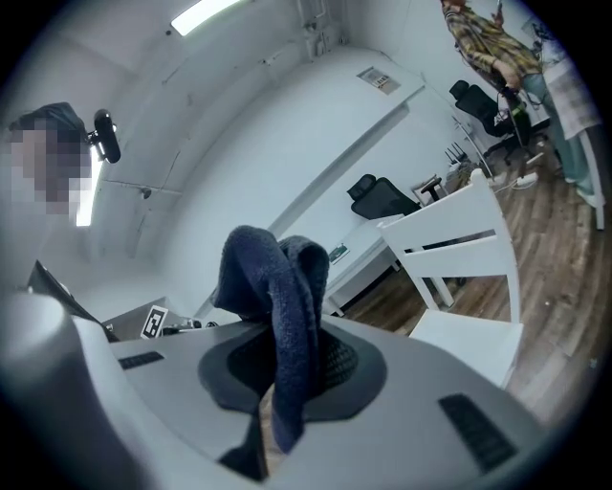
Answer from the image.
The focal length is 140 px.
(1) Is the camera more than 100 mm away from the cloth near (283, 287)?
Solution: no
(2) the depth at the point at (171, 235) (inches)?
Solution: roughly 80.7 in
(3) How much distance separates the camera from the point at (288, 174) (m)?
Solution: roughly 1.599 m
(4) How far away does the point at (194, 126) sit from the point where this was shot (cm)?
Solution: roughly 127.7 cm
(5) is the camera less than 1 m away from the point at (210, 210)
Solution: no
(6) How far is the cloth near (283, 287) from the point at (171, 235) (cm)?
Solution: roughly 300.4 cm
